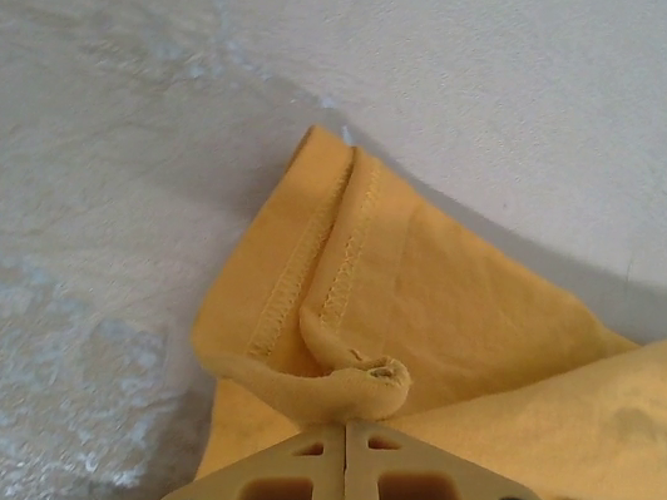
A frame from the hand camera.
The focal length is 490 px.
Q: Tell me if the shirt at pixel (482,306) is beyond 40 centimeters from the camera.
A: no
